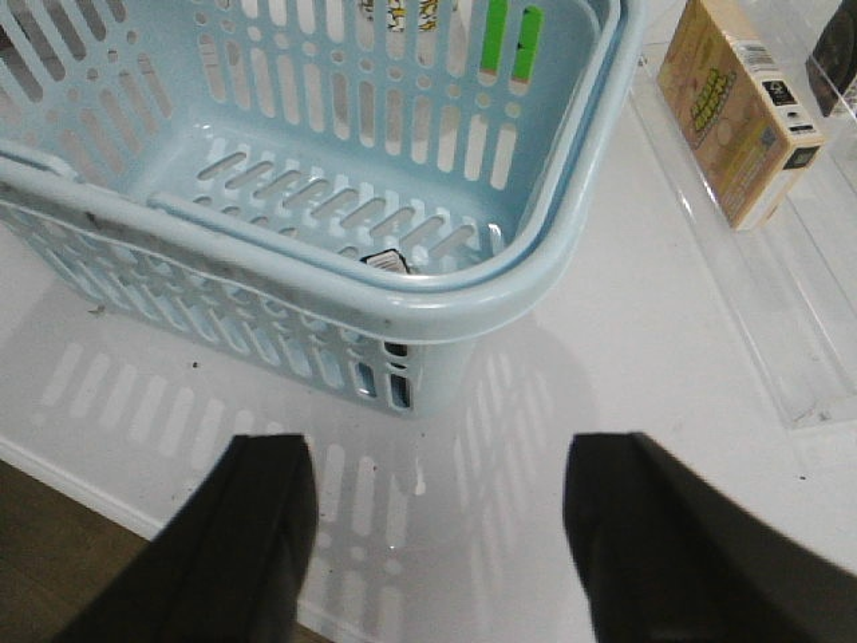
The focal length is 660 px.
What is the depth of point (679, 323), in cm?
42.6
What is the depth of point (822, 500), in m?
0.369
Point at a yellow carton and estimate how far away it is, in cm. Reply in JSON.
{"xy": [751, 134], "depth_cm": 42.2}
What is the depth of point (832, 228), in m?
0.470
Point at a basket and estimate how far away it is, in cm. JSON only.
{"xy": [216, 164], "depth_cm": 47.3}
